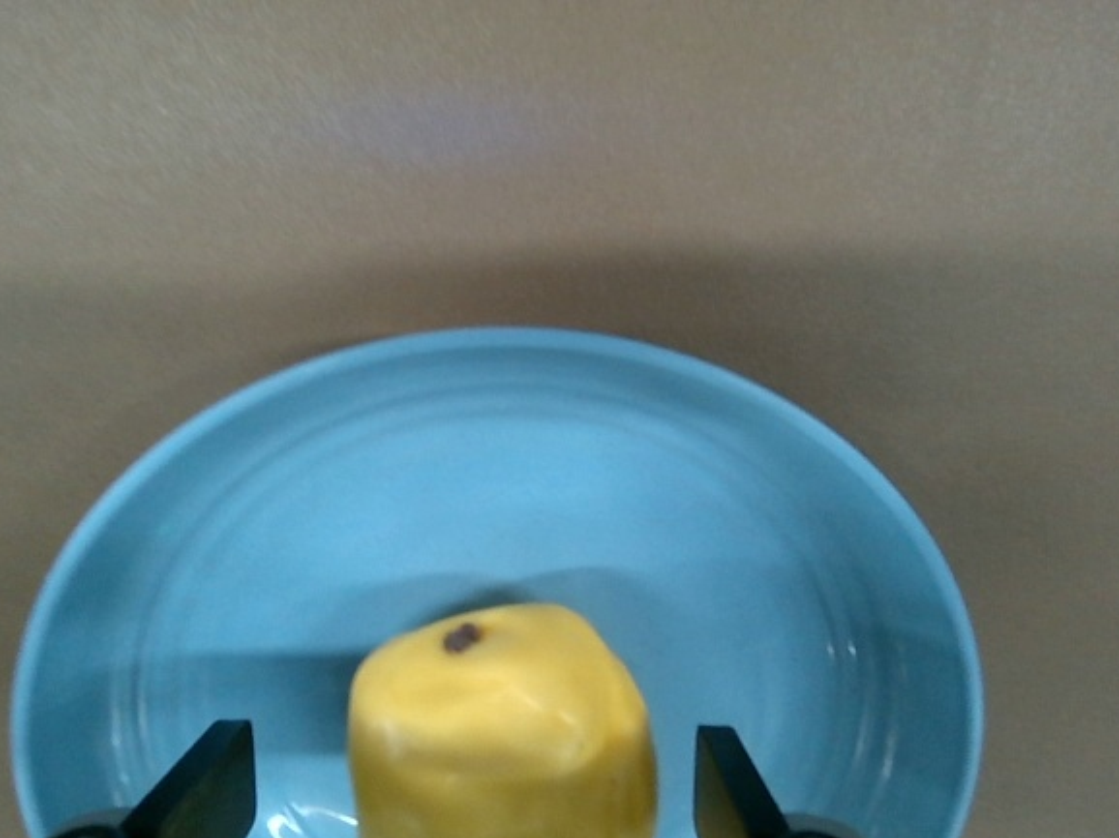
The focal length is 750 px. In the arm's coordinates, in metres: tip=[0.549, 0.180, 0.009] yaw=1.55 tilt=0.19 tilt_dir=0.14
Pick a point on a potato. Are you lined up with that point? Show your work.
Potato: at (504, 765)
Where the gripper would land: (482, 740)
Offset right in the image ≈ 0.006 m
Offset up in the image ≈ 0.013 m (measured parallel to the ground, though from here the point appears below the landing spot)
Image right, in the arm's axes = (cos(yaw), sin(yaw)) = (cos(1.55), sin(1.55)) = (0.021, 1.000)
Image up, in the arm's axes = (-sin(yaw), cos(yaw)) = (-1.000, 0.021)
Move = offset right × image right + offset up × image up = 0.006 × (0.021, 1.000) + 0.013 × (-1.000, 0.021) = (-0.013, 0.006) m
Goal = tip + move = (0.549, 0.180) + (-0.013, 0.006) = (0.536, 0.186) m
Distance to move = √((-0.013)² + 0.006²) = 0.014 m
Lined up (within 0.02 m)? 0.014 < 0.02, so yes
